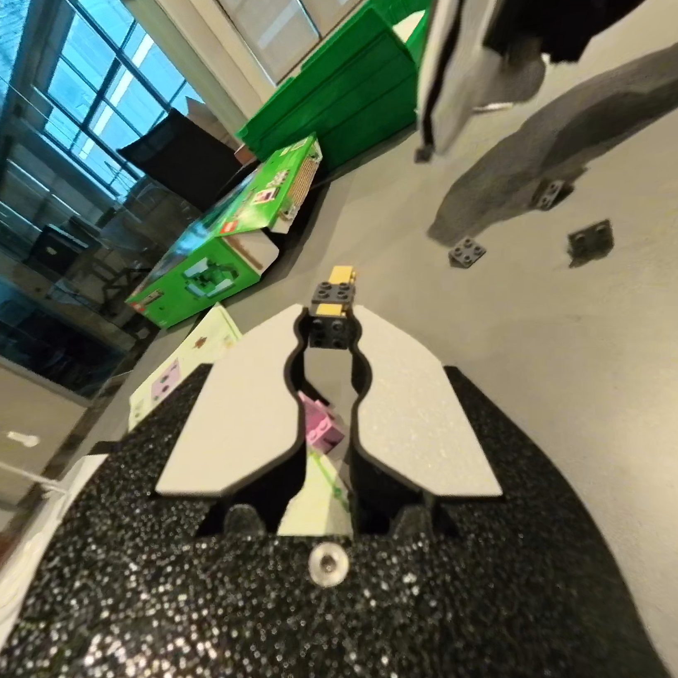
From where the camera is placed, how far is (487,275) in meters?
0.200

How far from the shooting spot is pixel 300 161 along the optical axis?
0.421 meters

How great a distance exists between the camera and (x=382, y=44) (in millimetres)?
364

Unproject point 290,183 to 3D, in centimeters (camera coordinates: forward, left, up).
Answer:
(39.1, 5.9, 18.7)

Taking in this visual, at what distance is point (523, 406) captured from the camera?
0.472ft

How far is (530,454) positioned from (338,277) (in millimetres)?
107

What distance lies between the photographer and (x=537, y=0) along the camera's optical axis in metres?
0.173

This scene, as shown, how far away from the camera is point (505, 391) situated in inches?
6.00

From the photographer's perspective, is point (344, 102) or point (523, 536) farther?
point (344, 102)

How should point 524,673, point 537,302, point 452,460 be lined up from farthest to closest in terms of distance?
1. point 537,302
2. point 452,460
3. point 524,673

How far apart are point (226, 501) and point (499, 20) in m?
0.239

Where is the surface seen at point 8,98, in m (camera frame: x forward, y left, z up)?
(3.529, 3.726, 2.721)

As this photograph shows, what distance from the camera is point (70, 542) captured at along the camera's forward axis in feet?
0.177

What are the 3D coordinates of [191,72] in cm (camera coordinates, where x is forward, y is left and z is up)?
(340.7, 157.1, 284.1)

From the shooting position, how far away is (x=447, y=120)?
0.204 metres

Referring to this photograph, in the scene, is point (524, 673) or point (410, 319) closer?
point (524, 673)

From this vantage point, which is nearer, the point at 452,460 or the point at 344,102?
the point at 452,460

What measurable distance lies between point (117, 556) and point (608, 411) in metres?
0.152

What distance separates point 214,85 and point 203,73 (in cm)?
13.3

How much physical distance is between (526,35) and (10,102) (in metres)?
5.725

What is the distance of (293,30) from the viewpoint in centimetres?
330.4

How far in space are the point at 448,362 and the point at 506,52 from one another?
167 millimetres

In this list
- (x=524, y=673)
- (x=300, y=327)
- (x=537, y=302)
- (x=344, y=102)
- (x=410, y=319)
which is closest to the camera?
(x=524, y=673)
